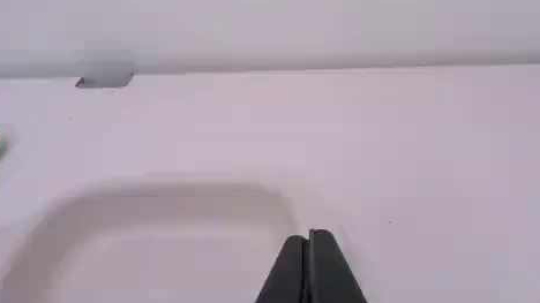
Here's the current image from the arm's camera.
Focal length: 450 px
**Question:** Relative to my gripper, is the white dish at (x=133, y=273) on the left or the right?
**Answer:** Confirmed: left.

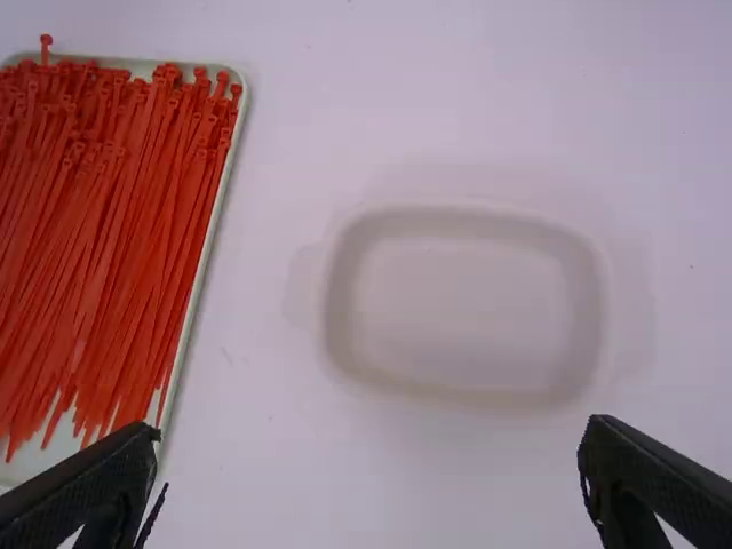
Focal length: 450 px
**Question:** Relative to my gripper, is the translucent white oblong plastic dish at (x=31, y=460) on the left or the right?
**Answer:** Confirmed: left.

